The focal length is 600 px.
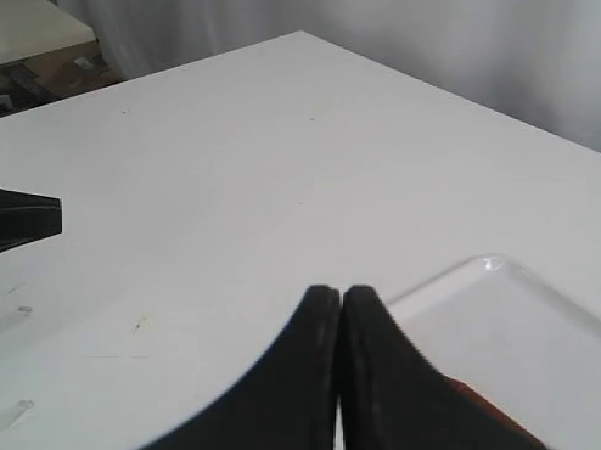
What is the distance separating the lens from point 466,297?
0.549m

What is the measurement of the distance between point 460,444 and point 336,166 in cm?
69.9

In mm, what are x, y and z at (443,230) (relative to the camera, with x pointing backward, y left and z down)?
(-629, -151, 6)

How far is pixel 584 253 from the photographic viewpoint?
581 mm

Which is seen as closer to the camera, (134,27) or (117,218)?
(117,218)

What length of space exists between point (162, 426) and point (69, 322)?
15.9 centimetres

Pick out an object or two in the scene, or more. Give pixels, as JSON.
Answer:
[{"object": "pestle", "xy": [487, 408]}]

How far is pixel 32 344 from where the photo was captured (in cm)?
55.5

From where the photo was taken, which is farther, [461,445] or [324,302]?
[324,302]

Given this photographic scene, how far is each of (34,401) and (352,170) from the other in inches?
16.47

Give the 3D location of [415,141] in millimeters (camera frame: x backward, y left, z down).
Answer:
(-789, -153, -111)

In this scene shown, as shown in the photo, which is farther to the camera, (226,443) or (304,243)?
(304,243)

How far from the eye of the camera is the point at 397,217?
656 mm

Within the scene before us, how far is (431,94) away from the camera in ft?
2.966

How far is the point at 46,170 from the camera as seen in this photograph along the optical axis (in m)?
0.810

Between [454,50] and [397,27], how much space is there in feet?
0.395

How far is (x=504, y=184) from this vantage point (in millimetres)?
689

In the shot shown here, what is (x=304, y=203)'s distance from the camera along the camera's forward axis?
2.275ft
